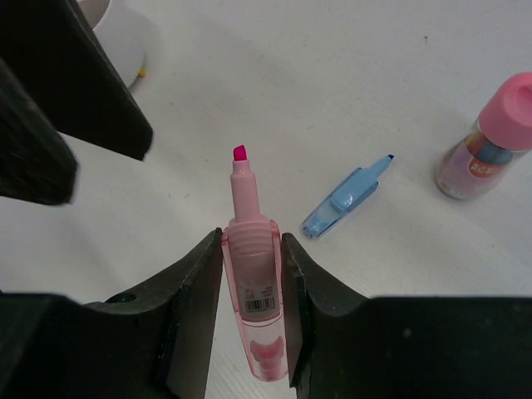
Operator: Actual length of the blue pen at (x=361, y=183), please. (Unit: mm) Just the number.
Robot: 118
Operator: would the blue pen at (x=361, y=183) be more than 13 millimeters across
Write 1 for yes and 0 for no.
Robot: 1
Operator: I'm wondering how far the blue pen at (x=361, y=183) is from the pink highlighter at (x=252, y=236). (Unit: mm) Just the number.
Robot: 199
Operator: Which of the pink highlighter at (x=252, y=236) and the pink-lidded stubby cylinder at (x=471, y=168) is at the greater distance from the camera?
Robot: pink-lidded stubby cylinder
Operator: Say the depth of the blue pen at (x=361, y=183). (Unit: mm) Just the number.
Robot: 307
